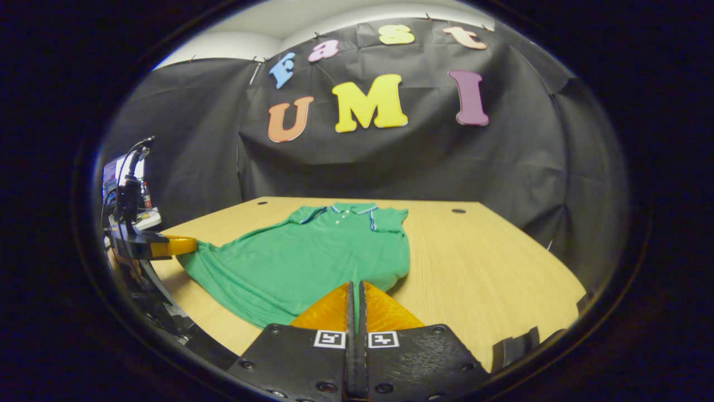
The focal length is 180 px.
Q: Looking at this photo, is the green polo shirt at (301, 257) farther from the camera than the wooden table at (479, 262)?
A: Yes.
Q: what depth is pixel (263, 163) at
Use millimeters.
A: I'd say 964 millimeters.
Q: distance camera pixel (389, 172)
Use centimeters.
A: 76.9 centimeters.
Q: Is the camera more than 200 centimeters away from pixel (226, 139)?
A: No.
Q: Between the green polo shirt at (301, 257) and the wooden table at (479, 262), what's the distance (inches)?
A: Around 14.0 inches.
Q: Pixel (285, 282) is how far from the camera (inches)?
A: The depth is 10.1 inches.
